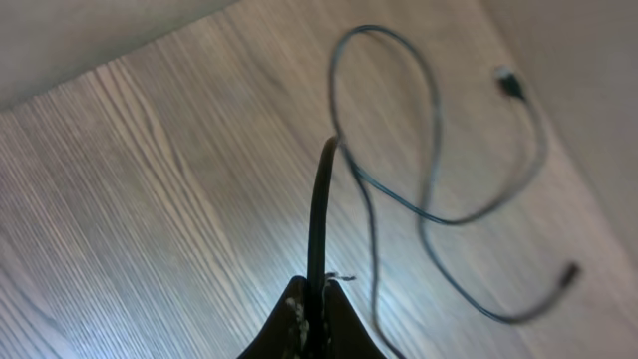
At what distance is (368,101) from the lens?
1.142ft

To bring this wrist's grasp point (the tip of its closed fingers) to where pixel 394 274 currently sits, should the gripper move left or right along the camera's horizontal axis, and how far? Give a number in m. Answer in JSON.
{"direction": "right", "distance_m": 0.078}

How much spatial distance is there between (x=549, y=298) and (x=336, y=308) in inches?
15.81

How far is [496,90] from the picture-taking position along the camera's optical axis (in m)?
0.373

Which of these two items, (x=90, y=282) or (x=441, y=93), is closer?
(x=90, y=282)

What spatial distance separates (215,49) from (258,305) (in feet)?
0.850

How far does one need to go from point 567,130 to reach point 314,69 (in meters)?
0.295

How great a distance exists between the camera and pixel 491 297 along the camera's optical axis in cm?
35.2

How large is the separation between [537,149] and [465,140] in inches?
3.67

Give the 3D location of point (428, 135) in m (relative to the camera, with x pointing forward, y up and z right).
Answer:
(0.356, 0.049, 0.119)

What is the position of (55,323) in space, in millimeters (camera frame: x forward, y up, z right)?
(286, -128, -237)

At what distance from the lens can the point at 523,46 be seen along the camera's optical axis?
1.180ft

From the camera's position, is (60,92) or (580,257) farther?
(580,257)

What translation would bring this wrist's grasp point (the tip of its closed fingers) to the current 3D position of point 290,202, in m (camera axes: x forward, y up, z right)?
(0.232, 0.011, -0.029)

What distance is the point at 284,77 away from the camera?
1.103 feet

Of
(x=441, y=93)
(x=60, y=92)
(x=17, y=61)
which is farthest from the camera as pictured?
(x=441, y=93)

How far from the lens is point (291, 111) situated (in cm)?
33.4

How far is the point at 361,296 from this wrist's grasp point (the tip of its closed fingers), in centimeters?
25.4

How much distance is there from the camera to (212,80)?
324 millimetres

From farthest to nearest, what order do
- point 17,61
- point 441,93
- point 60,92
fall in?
point 441,93 > point 60,92 > point 17,61

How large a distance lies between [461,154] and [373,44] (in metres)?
0.155

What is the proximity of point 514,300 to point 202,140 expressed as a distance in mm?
376

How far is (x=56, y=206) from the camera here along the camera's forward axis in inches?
11.57

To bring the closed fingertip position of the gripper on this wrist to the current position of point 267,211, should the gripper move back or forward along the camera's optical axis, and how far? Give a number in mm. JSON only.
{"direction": "forward", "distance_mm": 227}

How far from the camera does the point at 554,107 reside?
1.196 feet

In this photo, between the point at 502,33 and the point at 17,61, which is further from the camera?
the point at 502,33

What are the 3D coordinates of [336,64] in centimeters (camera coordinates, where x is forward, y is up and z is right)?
(34.6, 12.4, 1.7)
